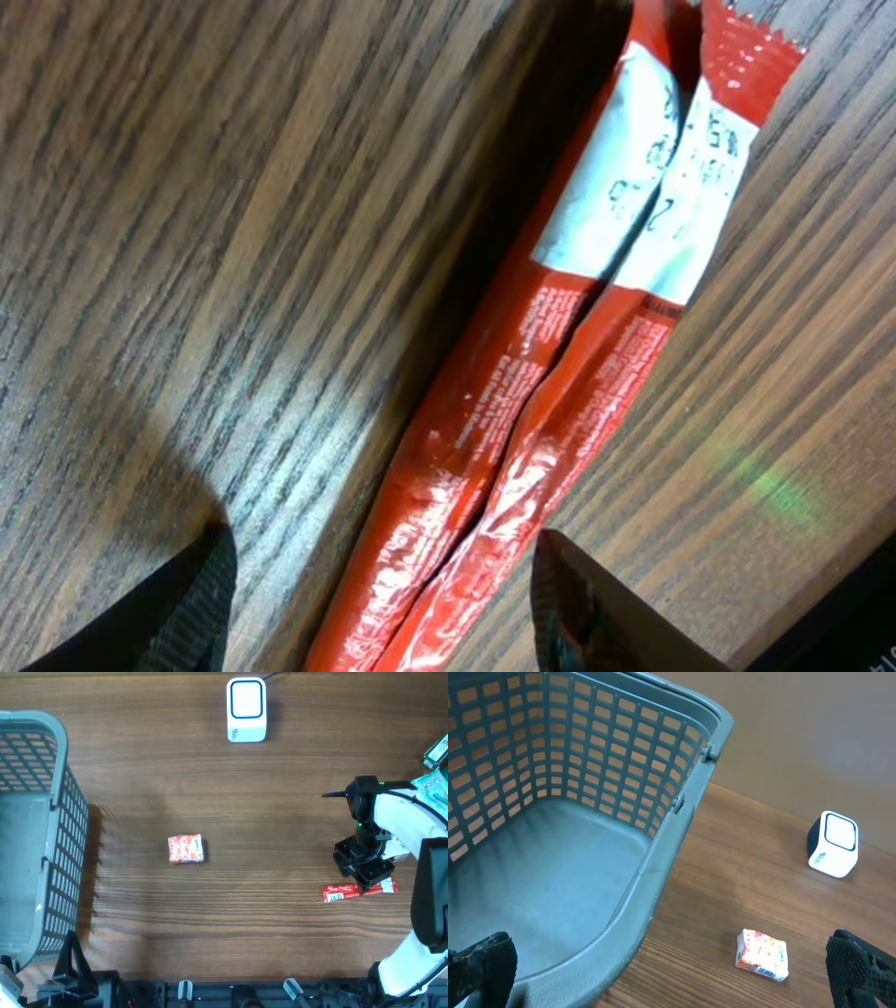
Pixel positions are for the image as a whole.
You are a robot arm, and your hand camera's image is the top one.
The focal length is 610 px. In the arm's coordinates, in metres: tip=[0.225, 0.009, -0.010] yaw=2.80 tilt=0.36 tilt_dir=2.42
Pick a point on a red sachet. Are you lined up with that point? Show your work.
Red sachet: pixel (571, 354)
Going straight down, the gripper lands at: (378, 555)
Gap right in the picture ≈ 0.025 m
Gap up in the picture ≈ 0.035 m
Picture right, in the arm's axes = (cos(yaw), sin(yaw)) = (cos(2.80), sin(2.80)) = (-0.942, 0.335)
Picture up, in the arm's axes = (-sin(yaw), cos(yaw)) = (-0.335, -0.942)
Move = gap right * picture right + gap up * picture up = 0.025 * (-0.942, 0.335) + 0.035 * (-0.335, -0.942) = (-0.035, -0.025) m
Goal = tip + move = (0.225, 0.009) + (-0.035, -0.025) = (0.190, -0.016) m
Distance to move = sqrt((-0.035)^2 + (-0.025)^2) = 0.043 m
Lined up (within 0.02 m)? 0.043 >= 0.02, so no
